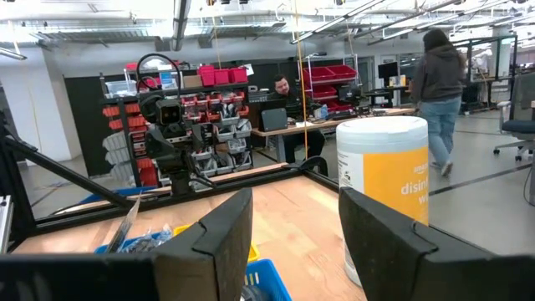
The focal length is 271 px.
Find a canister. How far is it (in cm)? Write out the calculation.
Location: (385, 192)
Edge pixels: (338, 171), (426, 170)
Apparent size = √((426 − 338)² + (171 − 170)²) = 88 px
Physical size ≈ 9.8 cm
Distance = focal length × physical size ÷ apparent size = 271 × 9.8 ÷ 88 = 30.2 cm
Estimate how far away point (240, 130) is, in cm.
238.1
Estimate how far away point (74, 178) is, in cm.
63.9
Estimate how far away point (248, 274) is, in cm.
33.3
